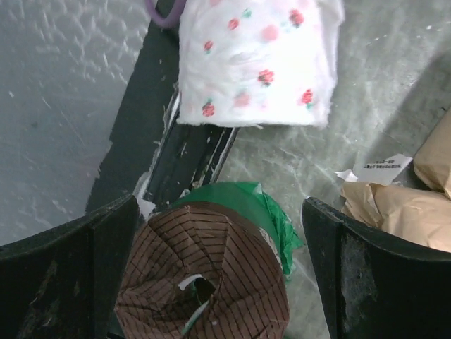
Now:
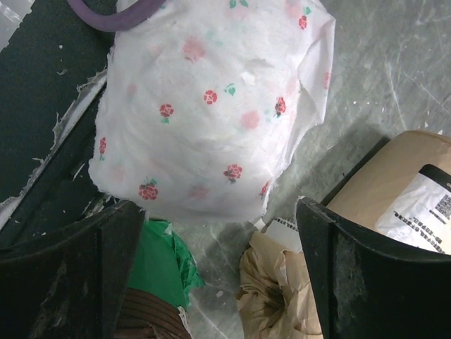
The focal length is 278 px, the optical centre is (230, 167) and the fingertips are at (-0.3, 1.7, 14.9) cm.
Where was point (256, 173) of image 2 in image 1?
[289, 77]
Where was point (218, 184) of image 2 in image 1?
[256, 89]
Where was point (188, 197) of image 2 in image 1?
[235, 105]
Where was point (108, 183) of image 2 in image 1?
[185, 116]
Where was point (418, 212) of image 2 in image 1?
out of view
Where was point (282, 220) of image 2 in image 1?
[371, 165]
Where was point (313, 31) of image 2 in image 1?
out of view
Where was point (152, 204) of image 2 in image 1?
[212, 119]
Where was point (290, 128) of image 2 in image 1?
[319, 40]
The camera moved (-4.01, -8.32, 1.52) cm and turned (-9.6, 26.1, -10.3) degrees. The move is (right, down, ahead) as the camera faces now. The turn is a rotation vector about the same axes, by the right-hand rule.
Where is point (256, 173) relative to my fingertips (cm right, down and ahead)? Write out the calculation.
Same point in image 1: (289, 77)
Lens distortion: small
With the camera's turn undone = (289, 77) rotated by (9.6, -26.1, 10.3) degrees = (181, 24)
Disparity in y = 24 - 173 = -149 px
Pixels from centre = 24 - 167 = -143 px
Depth = (focal length * move down - pixels from centre * move ahead) / disparity = (278 * (-8.32) - (-143) * 1.52) / (-149) = (-2312.96 - (-217.36)) / (-149) = -2095.6 / (-149) = 14.1 cm
Right of the camera = (x - centre x) * depth / focal length = (256 - 230) * 14.1 / 278 = 1.3 cm
Down from the camera = (y - centre y) * depth / focal length = (173 - 167) * 14.1 / 278 = 0.3 cm
Offset = (right, down, depth) - fingertips = (1.3, 0.3, 14.1) - (-0.3, 1.7, 14.9) = (1.6, -1.4, -0.8) cm
Would closing now pinch that exact spot? maybe
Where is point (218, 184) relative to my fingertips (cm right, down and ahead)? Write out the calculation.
Same point in image 1: (256, 89)
Lens distortion: small
With the camera's turn undone = (256, 89) rotated by (9.6, -26.1, 10.3) degrees = (143, 24)
Disparity in y = 24 - 184 = -160 px
Pixels from centre = 24 - 167 = -143 px
Depth = (focal length * move down - pixels from centre * move ahead) / disparity = (278 * (-8.32) - (-143) * 1.52) / (-160) = (-2312.96 - (-217.36)) / (-160) = -2095.6 / (-160) = 13.1 cm
Right of the camera = (x - centre x) * depth / focal length = (218 - 230) * 13.1 / 278 = -0.6 cm
Down from the camera = (y - centre y) * depth / focal length = (184 - 167) * 13.1 / 278 = 0.8 cm
Offset = (right, down, depth) - fingertips = (-0.6, 0.8, 13.1) - (-0.3, 1.7, 14.9) = (-0.3, -0.9, -1.8) cm
Would closing now pinch that exact spot? no
